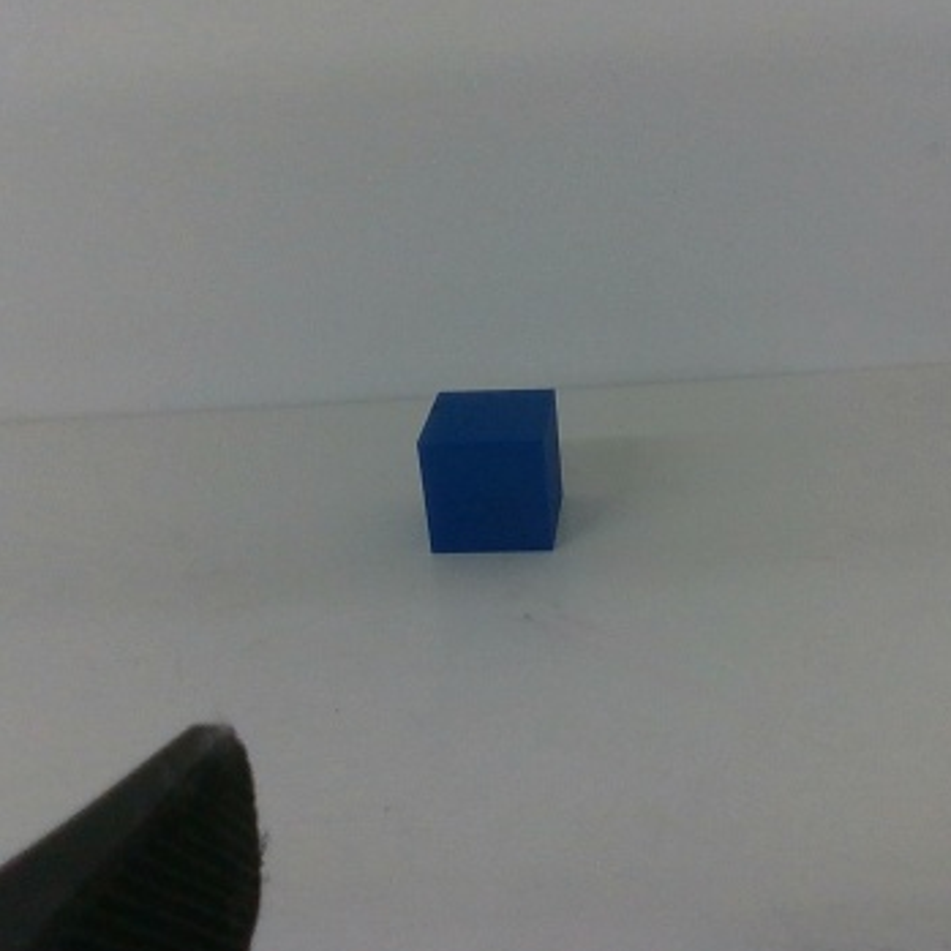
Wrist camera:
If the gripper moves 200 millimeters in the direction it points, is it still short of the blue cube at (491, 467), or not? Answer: yes
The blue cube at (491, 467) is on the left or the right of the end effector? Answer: left
